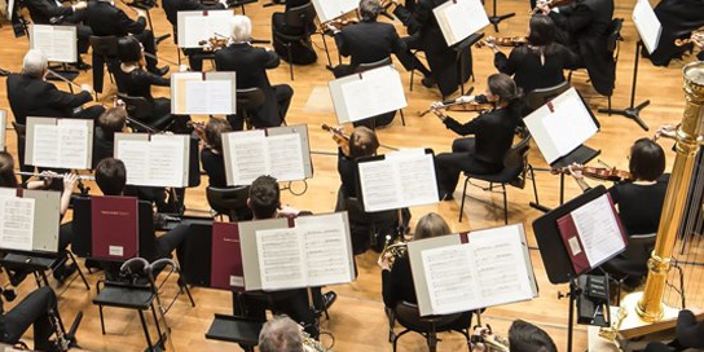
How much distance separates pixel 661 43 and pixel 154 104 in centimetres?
533

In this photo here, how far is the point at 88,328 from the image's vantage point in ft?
19.6

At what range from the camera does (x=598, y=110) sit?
855 cm

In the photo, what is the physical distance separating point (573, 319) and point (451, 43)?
3.15 m

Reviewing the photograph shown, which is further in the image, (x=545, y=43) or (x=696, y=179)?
(x=545, y=43)

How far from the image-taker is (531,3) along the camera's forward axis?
10.6m

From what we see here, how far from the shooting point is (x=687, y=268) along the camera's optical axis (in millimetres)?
6097

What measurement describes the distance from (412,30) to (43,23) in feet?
14.4

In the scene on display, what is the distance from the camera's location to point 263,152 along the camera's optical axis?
19.3 feet

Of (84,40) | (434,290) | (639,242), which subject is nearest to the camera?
(434,290)

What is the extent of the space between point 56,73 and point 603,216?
657 centimetres

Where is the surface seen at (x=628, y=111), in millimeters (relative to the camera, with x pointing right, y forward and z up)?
(2657, 8348, 638)

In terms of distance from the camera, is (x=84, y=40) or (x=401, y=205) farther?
(x=84, y=40)

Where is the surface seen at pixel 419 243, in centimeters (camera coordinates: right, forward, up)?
(35, 451, -36)

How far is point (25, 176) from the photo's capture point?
6.46m

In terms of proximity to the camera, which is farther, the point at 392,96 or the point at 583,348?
the point at 392,96

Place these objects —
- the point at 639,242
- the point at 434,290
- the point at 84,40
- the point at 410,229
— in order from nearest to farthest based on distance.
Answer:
the point at 434,290 < the point at 639,242 < the point at 410,229 < the point at 84,40

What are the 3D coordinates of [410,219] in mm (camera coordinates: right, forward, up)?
(482, 7099, -364)

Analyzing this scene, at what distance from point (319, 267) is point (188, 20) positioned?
14.6ft

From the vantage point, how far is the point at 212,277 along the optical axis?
4.98m

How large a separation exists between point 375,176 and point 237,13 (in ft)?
20.0

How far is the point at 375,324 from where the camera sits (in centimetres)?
593

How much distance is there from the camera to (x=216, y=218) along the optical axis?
6.26 m
